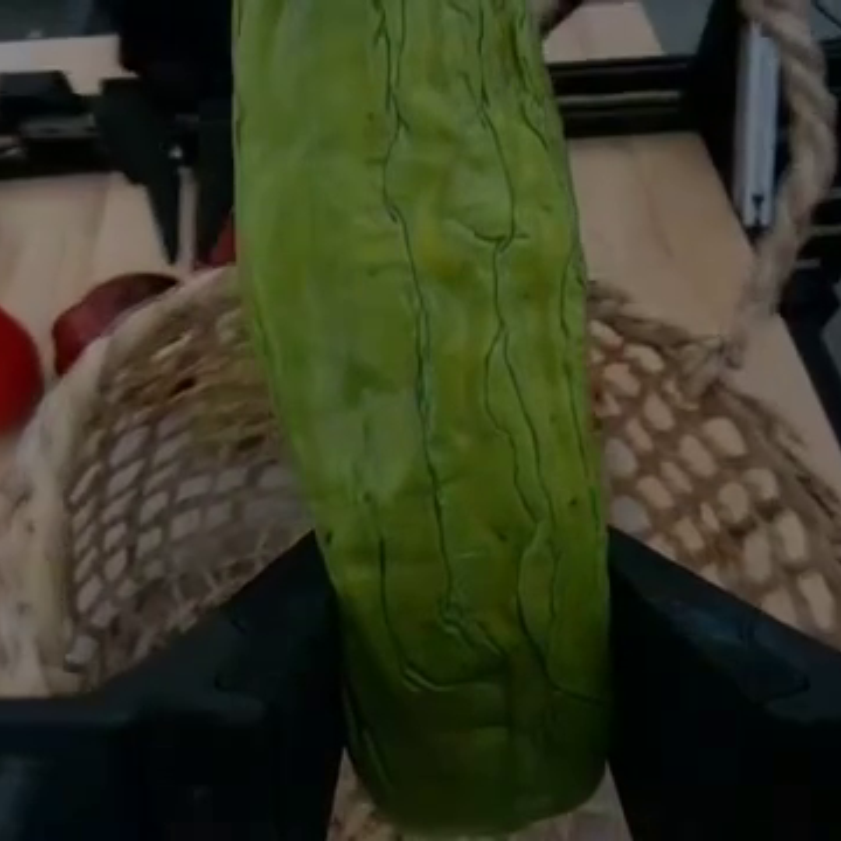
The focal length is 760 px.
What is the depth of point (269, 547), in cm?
41.7
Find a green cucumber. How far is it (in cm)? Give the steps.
Position in the image: (412, 276)
Opposite edges: (281, 424), (588, 397)
Apparent size = √((588 − 281)² + (424 − 397)²) = 308 px
Real size ≈ 3.6 cm
Depth = focal length × real size ÷ apparent size = 760 × 3.6 ÷ 308 = 8.9 cm
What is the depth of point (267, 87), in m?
0.088
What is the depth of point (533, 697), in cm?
8.6
